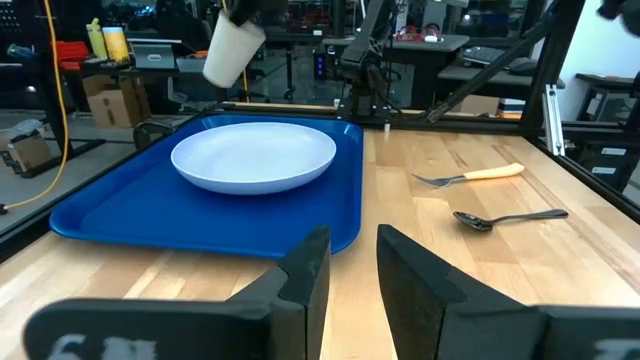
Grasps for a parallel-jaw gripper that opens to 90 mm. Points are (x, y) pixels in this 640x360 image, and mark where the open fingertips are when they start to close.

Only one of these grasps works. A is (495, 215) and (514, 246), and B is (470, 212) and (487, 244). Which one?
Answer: B

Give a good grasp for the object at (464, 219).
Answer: [[462, 236], [482, 216]]

